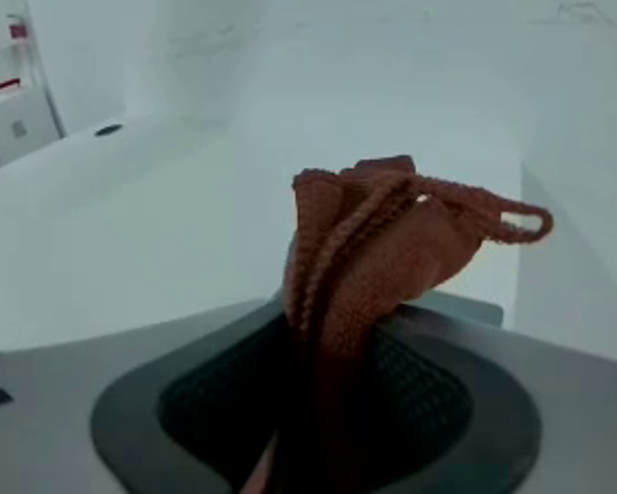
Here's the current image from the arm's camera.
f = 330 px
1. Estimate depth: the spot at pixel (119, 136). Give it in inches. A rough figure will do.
I'd estimate 25 in.
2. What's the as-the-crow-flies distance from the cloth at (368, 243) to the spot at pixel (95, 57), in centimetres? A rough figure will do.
I get 103 cm.
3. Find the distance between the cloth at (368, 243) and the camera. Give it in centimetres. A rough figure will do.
Its depth is about 10 cm.
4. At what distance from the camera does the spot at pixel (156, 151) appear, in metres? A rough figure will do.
It's roughly 0.53 m from the lens.
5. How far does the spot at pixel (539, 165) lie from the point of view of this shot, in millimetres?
340 mm, roughly.
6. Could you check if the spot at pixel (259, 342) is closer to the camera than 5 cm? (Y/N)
N
